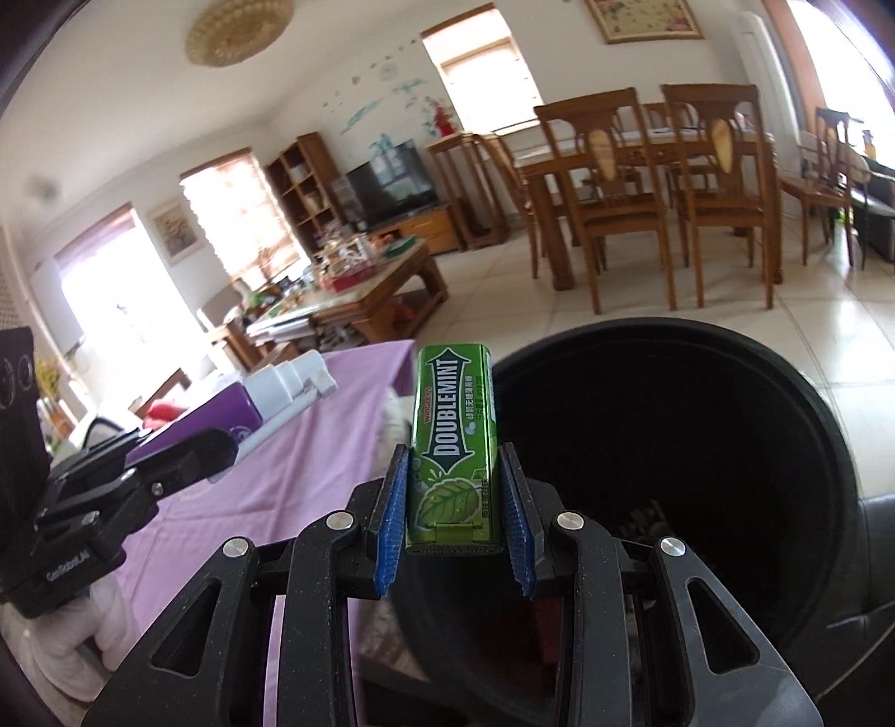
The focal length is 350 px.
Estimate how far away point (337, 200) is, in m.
3.745
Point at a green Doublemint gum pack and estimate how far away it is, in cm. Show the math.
Pixel: (453, 442)
Endpoints: (413, 448), (497, 444)
Size in pixels = √((497 − 413)² + (448 − 444)²) = 84 px
Real size ≈ 2.8 cm
Distance = focal length × real size / size in pixels = 350 × 2.8 / 84 = 11.7 cm
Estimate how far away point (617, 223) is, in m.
1.345
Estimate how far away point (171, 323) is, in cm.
279.7
